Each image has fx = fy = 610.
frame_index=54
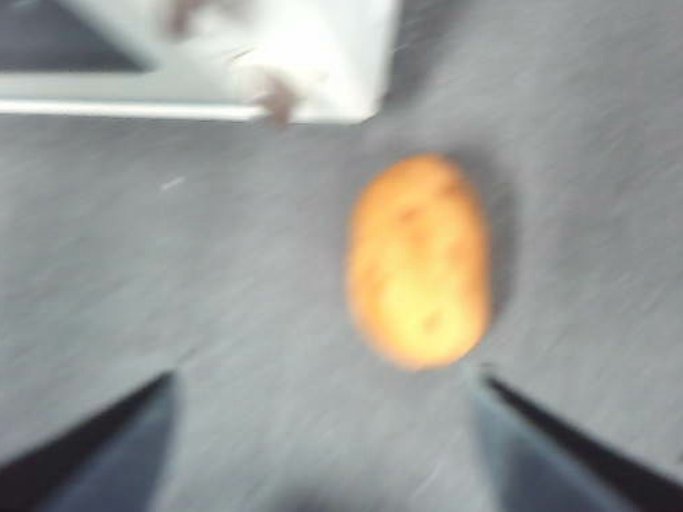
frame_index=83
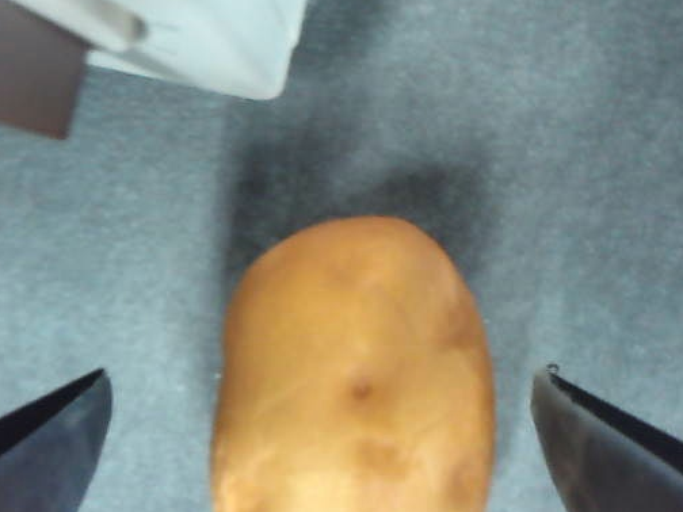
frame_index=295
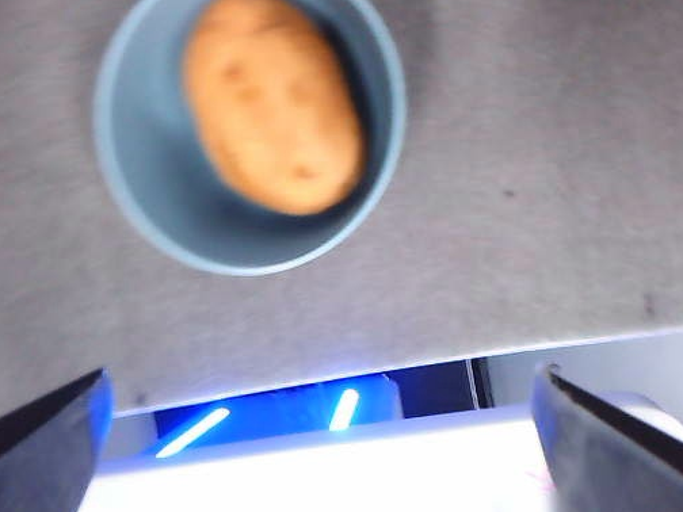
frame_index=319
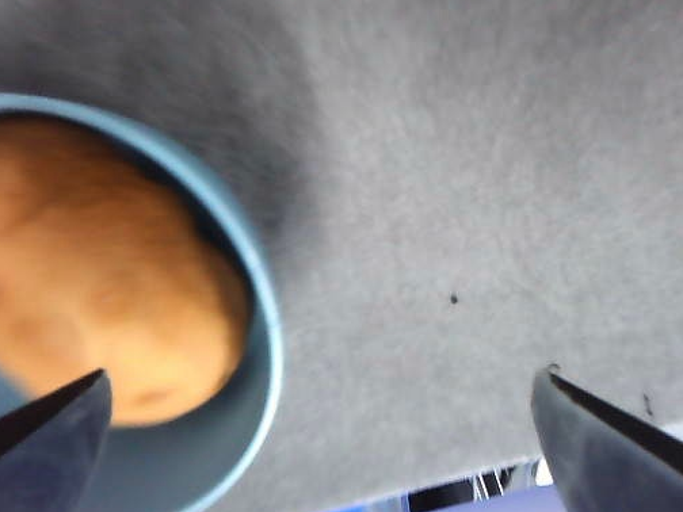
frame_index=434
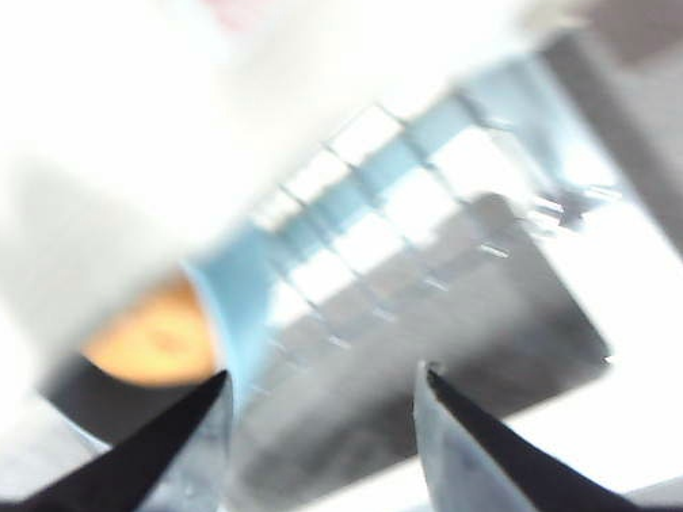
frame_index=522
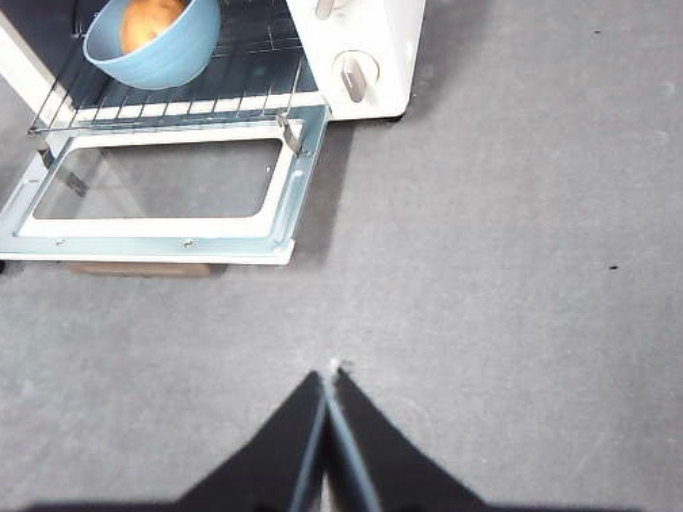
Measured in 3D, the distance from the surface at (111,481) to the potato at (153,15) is 0.355 metres.
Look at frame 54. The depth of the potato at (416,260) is 0.260 metres.
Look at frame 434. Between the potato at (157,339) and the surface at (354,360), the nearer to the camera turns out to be the potato at (157,339).
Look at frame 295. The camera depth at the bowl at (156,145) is 0.265 metres.
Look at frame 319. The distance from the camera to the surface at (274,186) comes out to 0.189 metres.
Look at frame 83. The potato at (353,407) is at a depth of 0.102 metres.
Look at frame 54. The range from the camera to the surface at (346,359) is 0.311 metres.
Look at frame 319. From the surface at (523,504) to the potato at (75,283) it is 0.185 metres.
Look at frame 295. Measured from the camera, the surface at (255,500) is 0.305 metres away.
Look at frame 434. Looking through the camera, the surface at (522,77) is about 0.242 metres away.
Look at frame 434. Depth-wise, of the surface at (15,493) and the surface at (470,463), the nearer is the surface at (470,463).
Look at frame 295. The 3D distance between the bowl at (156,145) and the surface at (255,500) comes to 0.179 metres.
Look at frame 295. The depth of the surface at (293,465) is 0.300 metres.
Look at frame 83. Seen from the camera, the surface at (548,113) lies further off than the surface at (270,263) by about 0.033 metres.
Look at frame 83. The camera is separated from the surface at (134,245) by 0.163 metres.
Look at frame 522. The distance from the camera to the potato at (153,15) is 0.489 metres.
